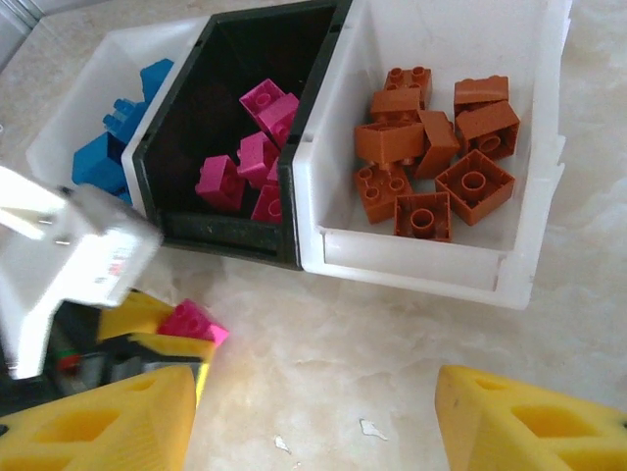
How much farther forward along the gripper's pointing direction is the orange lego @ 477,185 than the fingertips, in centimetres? 15.1 centimetres
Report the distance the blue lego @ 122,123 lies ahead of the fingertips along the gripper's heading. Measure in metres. 0.244 metres
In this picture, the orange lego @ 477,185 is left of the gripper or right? right
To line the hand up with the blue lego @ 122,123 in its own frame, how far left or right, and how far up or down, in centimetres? left: 15.0 centimetres, up: 2.4 centimetres
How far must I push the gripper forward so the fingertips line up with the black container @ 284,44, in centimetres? 26.3 centimetres
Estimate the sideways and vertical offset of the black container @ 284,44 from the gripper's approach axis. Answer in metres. left: 0.022 metres, up: 0.079 metres
